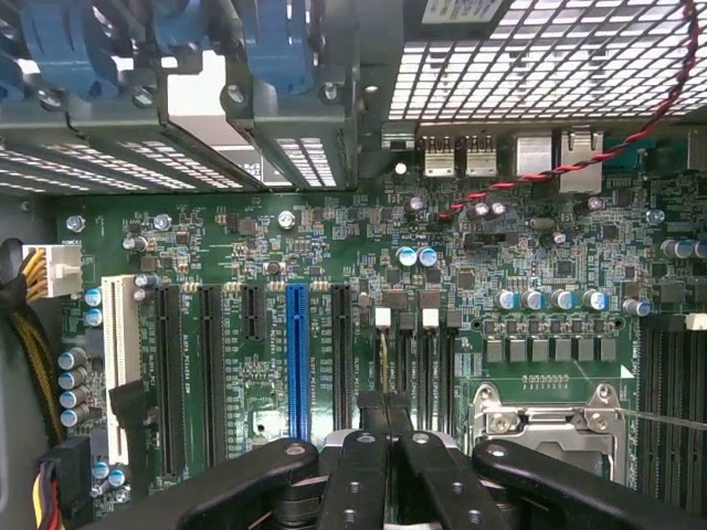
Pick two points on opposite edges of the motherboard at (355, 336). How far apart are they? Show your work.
Actual span ≈ 27.1 cm
Edges: (66, 352), (644, 321)
Apparent span = √((644 - 66)² + (352 - 321)²) = 579 px
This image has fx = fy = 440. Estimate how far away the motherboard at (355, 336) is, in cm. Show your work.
Depth = focal length × actual span / apparent span = 440 × 27.1 / 579 = 20.6 cm
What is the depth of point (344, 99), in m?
0.095
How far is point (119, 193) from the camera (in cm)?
20.2
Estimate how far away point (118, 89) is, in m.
0.092
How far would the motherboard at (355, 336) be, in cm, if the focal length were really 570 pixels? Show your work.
Depth = focal length × actual span / apparent span = 570 × 27.1 / 579 = 26.7 cm
